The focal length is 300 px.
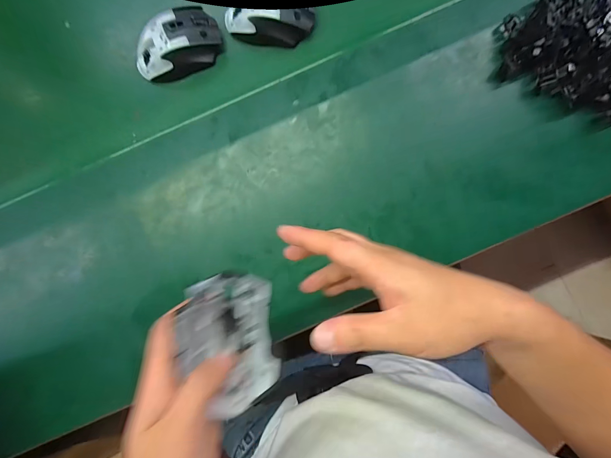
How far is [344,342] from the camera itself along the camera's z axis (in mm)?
216

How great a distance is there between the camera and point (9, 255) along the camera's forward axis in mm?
379

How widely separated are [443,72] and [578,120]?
0.171m

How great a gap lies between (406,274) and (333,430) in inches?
7.58

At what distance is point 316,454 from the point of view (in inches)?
11.07

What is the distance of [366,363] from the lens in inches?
16.11

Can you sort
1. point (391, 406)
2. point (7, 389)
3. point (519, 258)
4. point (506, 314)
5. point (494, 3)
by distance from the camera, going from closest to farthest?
point (506, 314) → point (391, 406) → point (494, 3) → point (7, 389) → point (519, 258)

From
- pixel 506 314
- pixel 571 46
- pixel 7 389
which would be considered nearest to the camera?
pixel 506 314

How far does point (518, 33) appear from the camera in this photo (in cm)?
33.9

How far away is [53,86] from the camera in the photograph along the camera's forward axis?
101.9 cm

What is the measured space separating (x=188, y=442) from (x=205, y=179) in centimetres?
27.8

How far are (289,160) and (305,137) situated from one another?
3.6cm

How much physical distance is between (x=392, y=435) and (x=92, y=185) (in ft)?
1.423

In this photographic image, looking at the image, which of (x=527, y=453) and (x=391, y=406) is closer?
(x=527, y=453)

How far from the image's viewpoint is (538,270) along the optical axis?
1.022m

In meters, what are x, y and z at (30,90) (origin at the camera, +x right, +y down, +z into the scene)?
(-0.863, -0.436, 0.945)

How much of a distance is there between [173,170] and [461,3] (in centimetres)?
42.0

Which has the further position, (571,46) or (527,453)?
(571,46)

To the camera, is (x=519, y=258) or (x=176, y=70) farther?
(x=519, y=258)

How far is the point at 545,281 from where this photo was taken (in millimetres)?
1021

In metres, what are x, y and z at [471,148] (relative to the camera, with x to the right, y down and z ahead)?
(0.208, -0.101, 0.373)

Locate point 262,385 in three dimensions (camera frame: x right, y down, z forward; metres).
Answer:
(-0.035, 0.127, 0.244)

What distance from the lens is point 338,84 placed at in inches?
14.69
